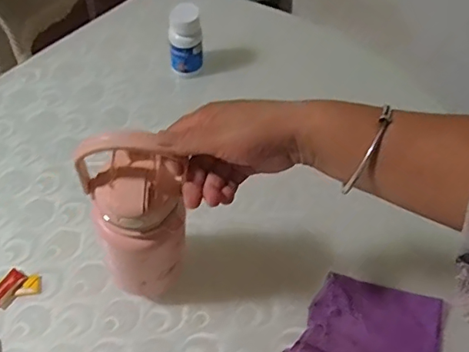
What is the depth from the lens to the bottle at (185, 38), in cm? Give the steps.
Edges: (183, 3), (188, 74)
True span across the line of sight ≈ 11.2 cm
Span in pixels = √((188 − 183)² + (74 − 3)²) = 71 px
Focal length ≈ 510 px
Depth = focal length × true span / span in pixels = 510 × 11.2 / 71 = 80.5 cm
